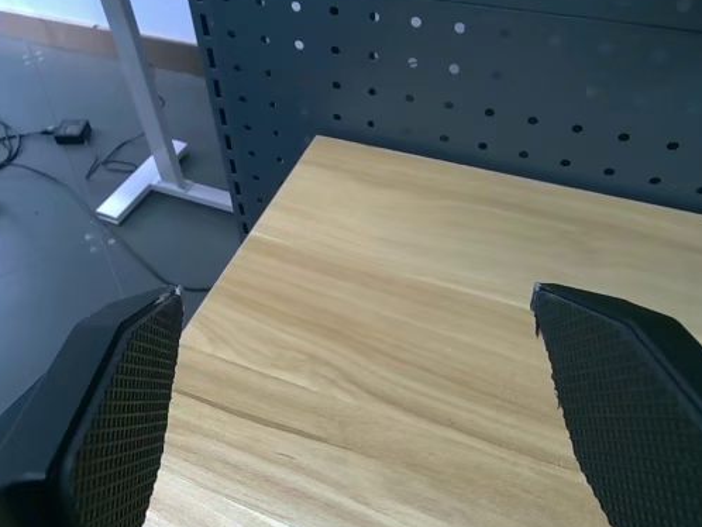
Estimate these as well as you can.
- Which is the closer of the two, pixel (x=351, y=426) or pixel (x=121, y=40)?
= pixel (x=351, y=426)
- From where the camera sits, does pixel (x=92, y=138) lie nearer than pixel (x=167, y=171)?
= no
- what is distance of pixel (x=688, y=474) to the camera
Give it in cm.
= 6.7
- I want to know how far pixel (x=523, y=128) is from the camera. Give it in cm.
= 36.0
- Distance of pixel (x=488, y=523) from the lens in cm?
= 22.8
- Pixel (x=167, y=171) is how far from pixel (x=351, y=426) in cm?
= 113.2
